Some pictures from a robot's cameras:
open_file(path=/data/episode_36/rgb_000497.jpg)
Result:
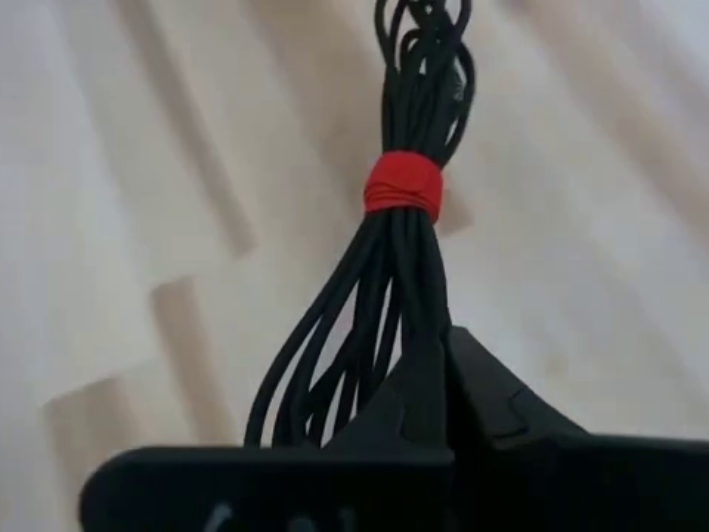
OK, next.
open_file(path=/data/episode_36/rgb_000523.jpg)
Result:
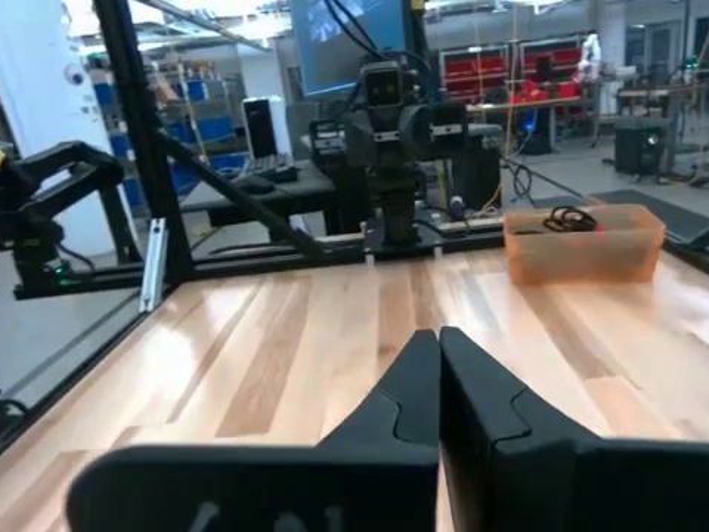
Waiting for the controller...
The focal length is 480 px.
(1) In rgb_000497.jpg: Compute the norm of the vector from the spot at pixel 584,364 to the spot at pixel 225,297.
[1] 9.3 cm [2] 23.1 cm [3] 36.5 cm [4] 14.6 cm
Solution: 4
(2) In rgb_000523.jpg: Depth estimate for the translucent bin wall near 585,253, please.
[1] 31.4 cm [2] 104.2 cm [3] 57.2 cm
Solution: 3
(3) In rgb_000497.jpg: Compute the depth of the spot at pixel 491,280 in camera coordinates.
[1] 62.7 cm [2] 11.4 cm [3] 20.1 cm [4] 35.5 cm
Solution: 3
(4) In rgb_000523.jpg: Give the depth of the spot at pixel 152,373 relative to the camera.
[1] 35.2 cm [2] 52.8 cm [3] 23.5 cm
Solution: 2
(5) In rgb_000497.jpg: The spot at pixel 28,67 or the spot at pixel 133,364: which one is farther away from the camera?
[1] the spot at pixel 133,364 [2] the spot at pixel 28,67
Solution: 2
